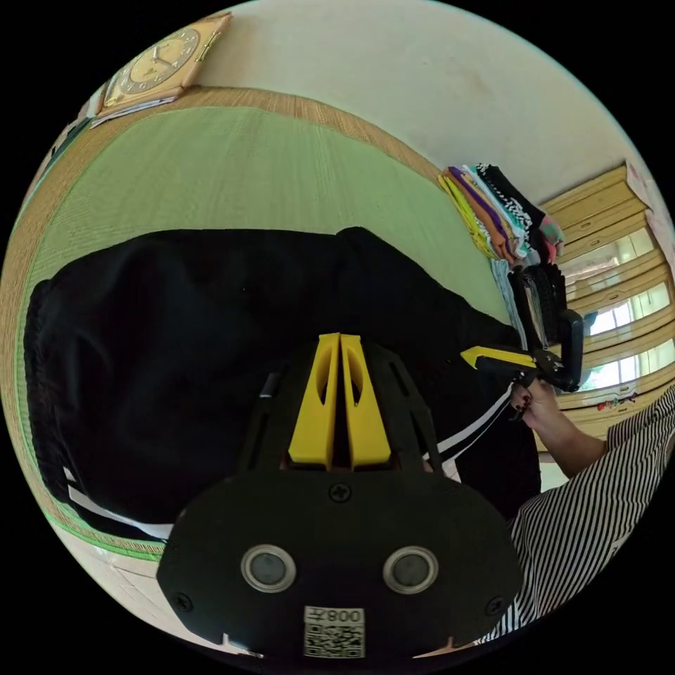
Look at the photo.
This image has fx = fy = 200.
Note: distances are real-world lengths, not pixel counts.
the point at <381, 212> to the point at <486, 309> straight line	16.9 inches
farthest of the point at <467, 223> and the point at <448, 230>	the point at <467, 223>
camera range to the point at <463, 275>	18.7 inches
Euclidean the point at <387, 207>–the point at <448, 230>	11.2 inches
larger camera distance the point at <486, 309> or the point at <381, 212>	the point at <486, 309>
